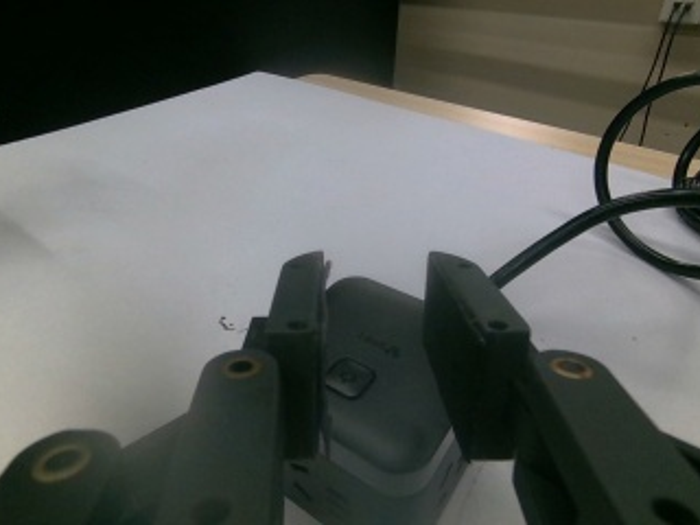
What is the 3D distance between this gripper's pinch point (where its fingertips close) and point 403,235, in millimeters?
186

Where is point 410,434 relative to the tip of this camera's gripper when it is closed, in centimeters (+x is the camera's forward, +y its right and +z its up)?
(0.6, 1.0, -3.6)

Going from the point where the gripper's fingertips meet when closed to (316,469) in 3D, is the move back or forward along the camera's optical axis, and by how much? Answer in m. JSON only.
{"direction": "forward", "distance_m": 0.023}

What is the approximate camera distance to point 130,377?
0.686 ft

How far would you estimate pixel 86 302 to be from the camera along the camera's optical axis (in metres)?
0.25

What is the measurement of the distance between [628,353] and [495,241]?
0.318 feet

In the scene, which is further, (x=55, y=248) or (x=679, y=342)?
(x=55, y=248)

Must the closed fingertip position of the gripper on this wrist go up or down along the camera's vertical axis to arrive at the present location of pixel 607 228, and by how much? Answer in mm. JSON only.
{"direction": "up", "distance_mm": 27}

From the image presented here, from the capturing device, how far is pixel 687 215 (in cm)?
29.0

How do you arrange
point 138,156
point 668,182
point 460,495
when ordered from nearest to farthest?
1. point 460,495
2. point 668,182
3. point 138,156

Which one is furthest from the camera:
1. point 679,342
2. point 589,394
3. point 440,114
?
point 440,114

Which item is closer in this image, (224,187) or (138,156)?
(224,187)

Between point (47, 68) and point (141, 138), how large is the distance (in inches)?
16.61

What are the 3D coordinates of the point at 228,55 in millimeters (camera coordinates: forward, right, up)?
(959, -248, 422)

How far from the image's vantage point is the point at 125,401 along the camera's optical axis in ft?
0.65

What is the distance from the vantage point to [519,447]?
0.07 m

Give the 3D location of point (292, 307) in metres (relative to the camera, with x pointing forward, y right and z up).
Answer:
(0.083, -0.010, -0.008)

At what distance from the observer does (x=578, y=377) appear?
0.228ft

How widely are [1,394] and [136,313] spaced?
6.7 cm

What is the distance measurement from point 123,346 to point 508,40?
1.50m

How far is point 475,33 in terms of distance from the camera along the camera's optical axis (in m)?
1.48

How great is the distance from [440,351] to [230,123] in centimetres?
41.8

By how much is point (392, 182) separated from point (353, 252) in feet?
0.30

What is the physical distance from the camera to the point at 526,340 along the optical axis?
0.07 metres

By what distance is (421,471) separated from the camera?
11.5 centimetres

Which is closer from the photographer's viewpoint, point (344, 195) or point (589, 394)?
point (589, 394)

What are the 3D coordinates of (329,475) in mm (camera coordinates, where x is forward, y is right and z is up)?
(133, -6, -60)
